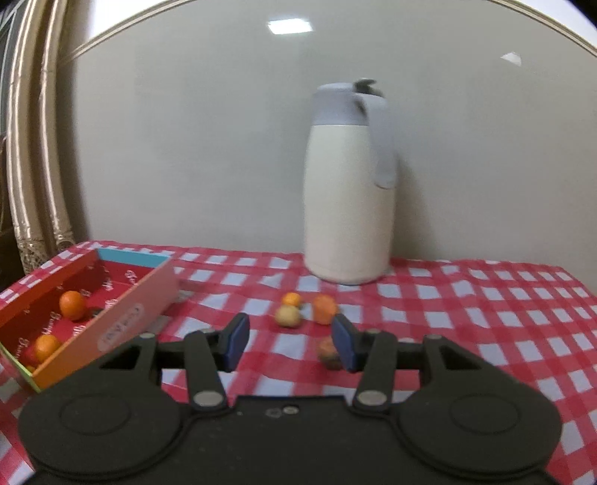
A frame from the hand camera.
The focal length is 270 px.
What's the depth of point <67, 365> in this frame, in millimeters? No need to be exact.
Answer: The camera is 163 mm from point <67, 365>.
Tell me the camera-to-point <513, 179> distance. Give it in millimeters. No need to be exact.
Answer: About 383 mm from the camera.
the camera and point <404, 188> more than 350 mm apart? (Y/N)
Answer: Y
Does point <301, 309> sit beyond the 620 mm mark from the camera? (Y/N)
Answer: N
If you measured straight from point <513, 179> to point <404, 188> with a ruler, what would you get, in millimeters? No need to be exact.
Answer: The distance is about 230 mm.
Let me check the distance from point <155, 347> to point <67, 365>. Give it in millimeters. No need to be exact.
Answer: I'd say 179 mm.
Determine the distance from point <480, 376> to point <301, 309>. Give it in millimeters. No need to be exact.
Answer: Estimated: 275 mm.
